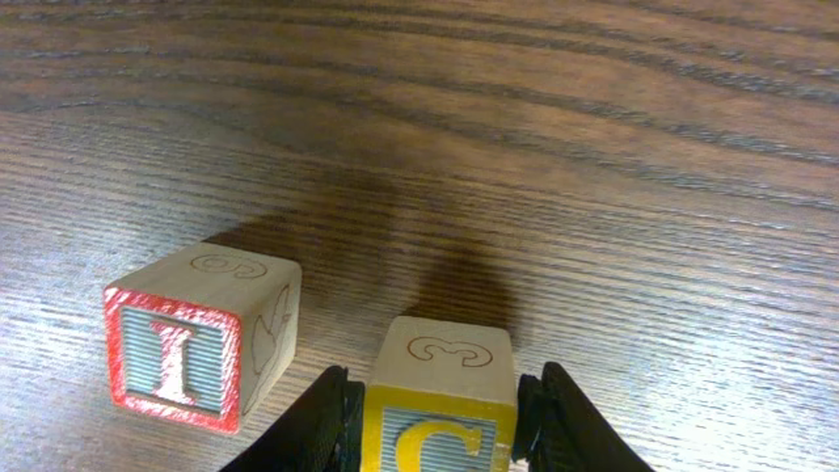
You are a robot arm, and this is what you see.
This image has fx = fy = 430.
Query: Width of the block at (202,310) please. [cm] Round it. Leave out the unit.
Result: 4
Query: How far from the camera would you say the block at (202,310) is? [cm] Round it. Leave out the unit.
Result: 8
